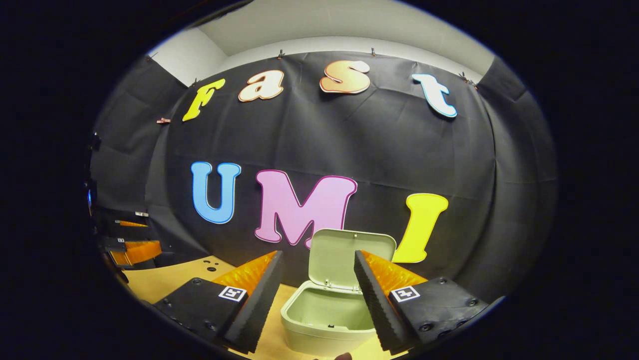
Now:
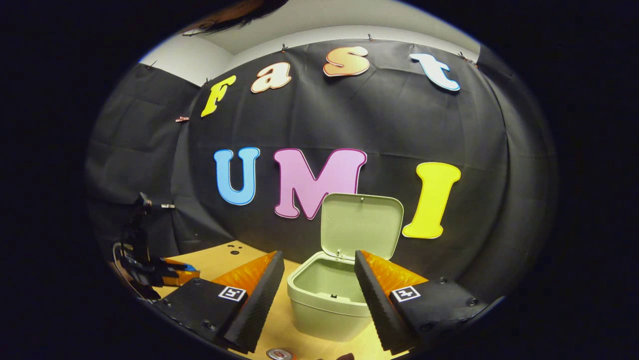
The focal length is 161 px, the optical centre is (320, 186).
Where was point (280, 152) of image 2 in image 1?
[264, 172]
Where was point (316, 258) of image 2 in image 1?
[304, 288]
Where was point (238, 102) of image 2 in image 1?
[223, 109]
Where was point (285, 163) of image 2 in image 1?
[268, 186]
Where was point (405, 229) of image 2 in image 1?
[392, 257]
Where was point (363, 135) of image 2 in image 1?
[355, 162]
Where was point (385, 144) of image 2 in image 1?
[377, 172]
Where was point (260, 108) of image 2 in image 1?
[246, 120]
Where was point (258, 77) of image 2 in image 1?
[248, 84]
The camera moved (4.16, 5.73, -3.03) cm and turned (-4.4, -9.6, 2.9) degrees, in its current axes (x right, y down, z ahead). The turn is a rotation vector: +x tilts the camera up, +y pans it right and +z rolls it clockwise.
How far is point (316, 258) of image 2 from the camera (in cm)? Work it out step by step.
Match in image 1: (304, 288)
Lens distortion: too large to triangulate
Depth ~ 36.5 cm
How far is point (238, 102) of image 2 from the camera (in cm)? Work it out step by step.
Match in image 1: (223, 109)
Lens distortion: too large to triangulate
Depth ~ 63.2 cm
